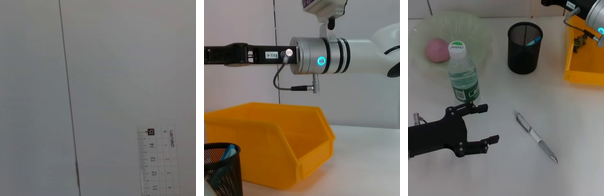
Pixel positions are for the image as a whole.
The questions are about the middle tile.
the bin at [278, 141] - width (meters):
0.227
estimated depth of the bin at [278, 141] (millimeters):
418
